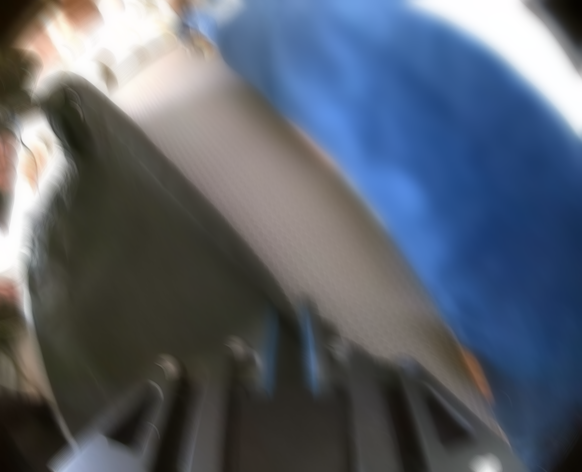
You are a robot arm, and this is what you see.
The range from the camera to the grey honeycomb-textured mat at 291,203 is 134 millimeters.
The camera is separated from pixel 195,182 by 150 millimeters.
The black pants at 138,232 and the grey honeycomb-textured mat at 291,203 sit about 113 millimeters from each other.
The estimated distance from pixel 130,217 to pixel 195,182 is 60 millimeters.
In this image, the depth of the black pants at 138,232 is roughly 137 millimeters.
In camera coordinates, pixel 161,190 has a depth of 144 millimeters.
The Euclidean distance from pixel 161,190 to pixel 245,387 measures 145 millimeters.
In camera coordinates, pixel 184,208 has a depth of 139 millimeters.
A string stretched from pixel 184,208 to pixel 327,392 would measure 136 millimeters.
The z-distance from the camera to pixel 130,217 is 141 millimeters.
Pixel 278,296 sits 119 millimeters from the camera.
